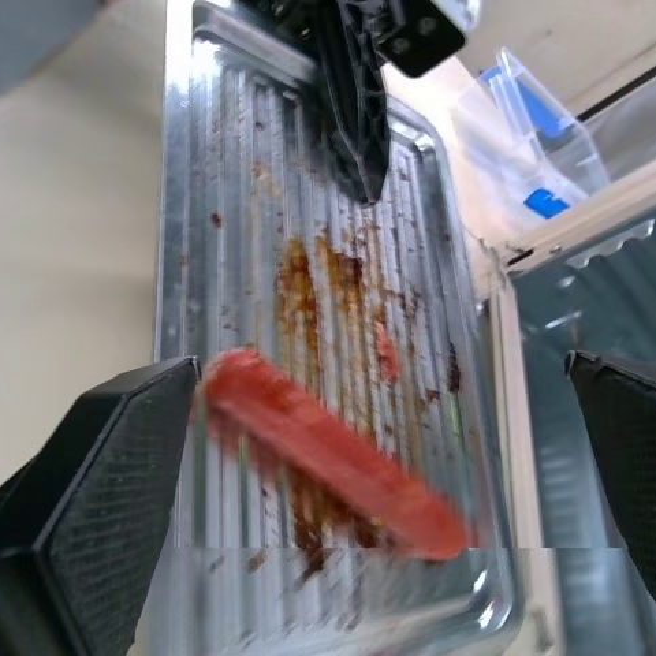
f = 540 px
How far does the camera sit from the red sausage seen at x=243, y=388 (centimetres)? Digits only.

14.5

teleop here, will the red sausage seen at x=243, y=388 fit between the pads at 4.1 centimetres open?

Yes.

